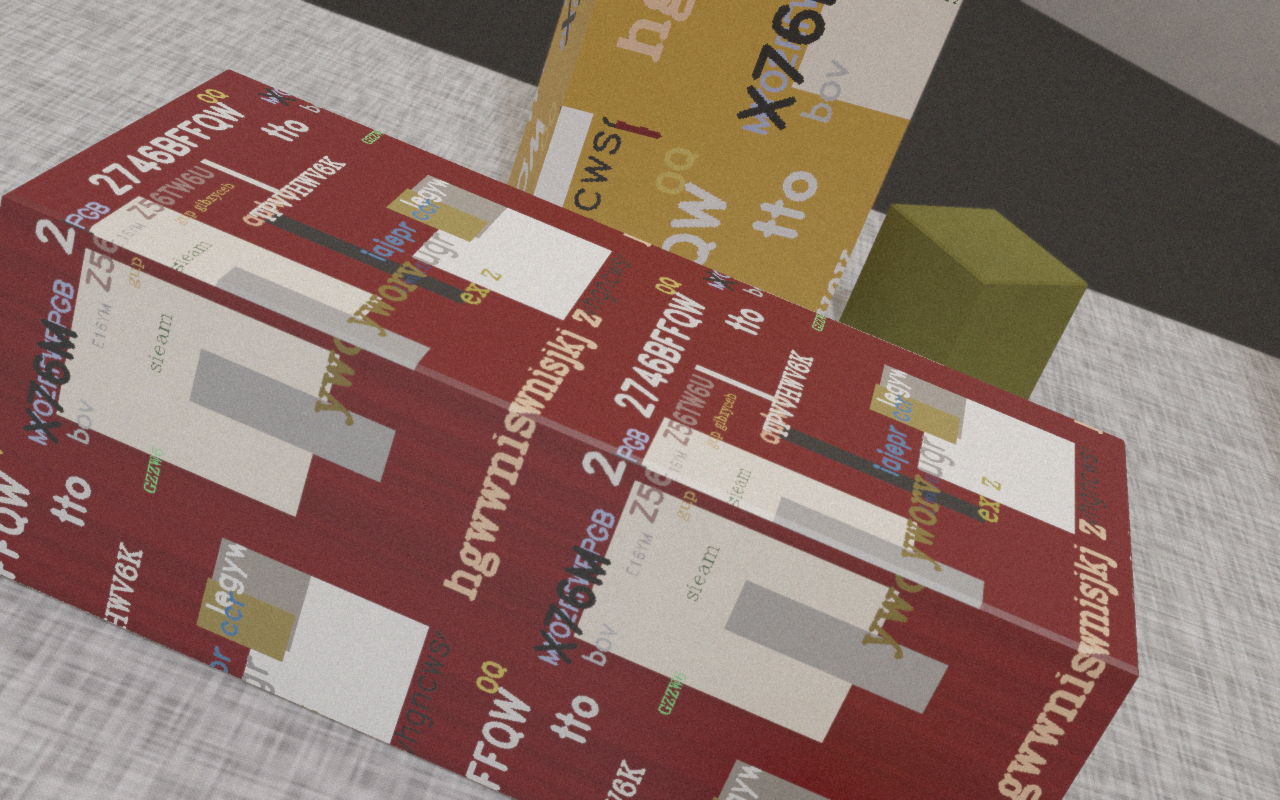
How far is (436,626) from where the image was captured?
270mm

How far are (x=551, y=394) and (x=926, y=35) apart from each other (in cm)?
21.0

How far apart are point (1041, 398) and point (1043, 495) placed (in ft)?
0.719

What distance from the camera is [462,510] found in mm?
259

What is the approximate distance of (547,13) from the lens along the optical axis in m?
2.641

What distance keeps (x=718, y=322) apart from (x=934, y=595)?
2.85 inches

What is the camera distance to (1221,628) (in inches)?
16.21

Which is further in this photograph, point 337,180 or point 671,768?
point 337,180

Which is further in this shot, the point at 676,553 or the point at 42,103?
the point at 42,103

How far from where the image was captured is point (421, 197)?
11.79 inches

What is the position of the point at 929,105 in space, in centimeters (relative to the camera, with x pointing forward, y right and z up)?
(289.8, 50.9, 51.8)

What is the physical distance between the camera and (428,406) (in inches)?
9.93

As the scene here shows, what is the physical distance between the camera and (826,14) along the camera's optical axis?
0.416 metres

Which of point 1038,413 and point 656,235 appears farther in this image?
point 656,235

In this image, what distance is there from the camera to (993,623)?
0.805 ft

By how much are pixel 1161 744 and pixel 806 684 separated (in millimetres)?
138

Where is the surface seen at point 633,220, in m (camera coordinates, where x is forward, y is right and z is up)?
(0.440, -0.002, 0.048)

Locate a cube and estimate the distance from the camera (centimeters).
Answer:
(965, 294), 44.5 centimeters
